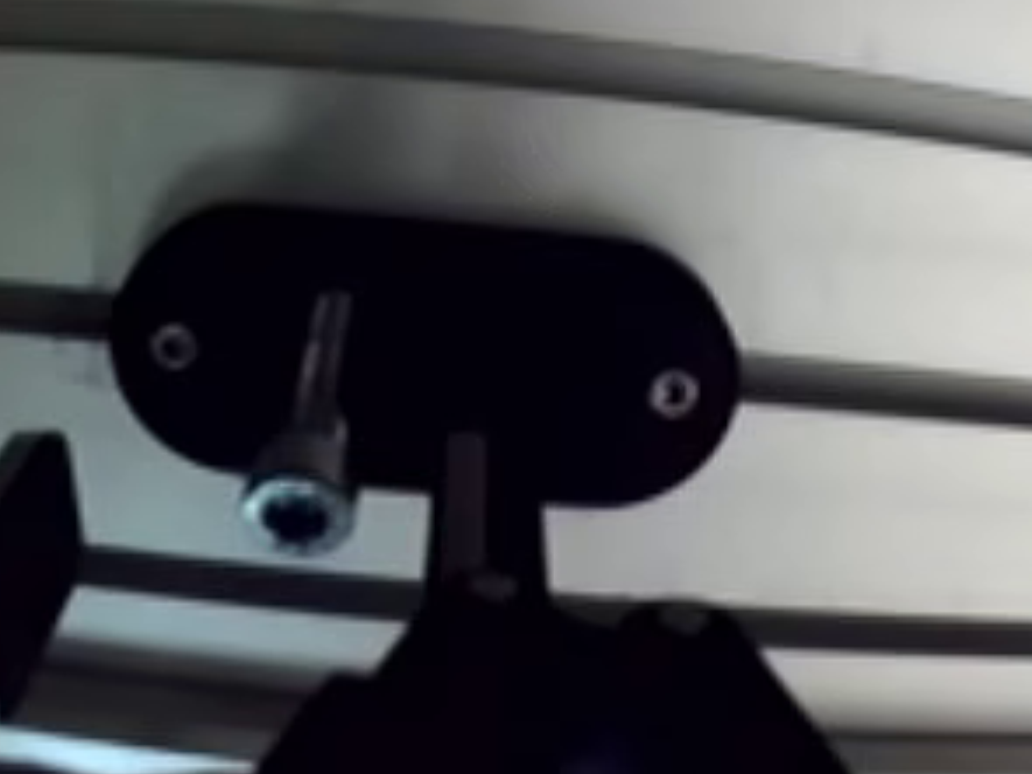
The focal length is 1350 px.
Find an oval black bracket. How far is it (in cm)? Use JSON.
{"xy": [540, 341], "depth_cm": 21.5}
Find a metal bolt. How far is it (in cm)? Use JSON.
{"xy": [669, 390], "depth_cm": 21.7}
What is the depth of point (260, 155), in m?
0.22
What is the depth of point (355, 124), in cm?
21.4
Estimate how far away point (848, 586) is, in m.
0.24
